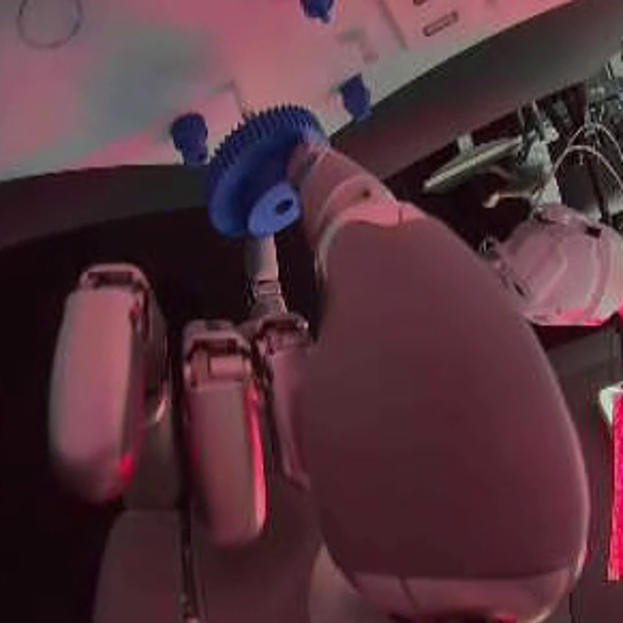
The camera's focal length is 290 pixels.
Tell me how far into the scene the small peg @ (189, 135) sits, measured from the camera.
It's 0.153 metres away.
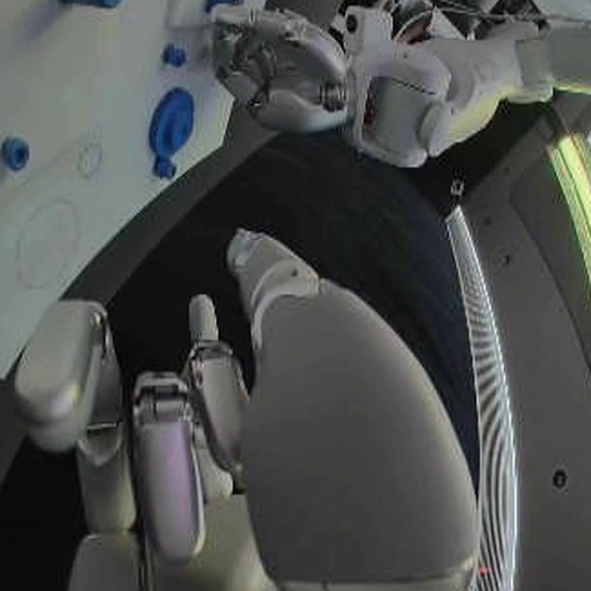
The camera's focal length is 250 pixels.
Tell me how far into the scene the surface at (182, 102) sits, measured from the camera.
It's 0.207 metres away.
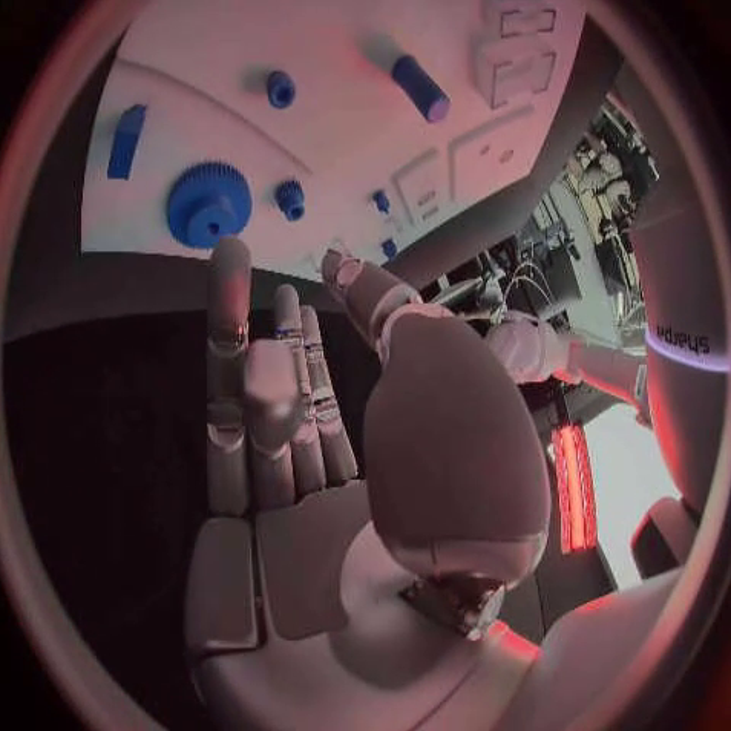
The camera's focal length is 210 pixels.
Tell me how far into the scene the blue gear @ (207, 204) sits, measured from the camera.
It's 0.093 metres away.
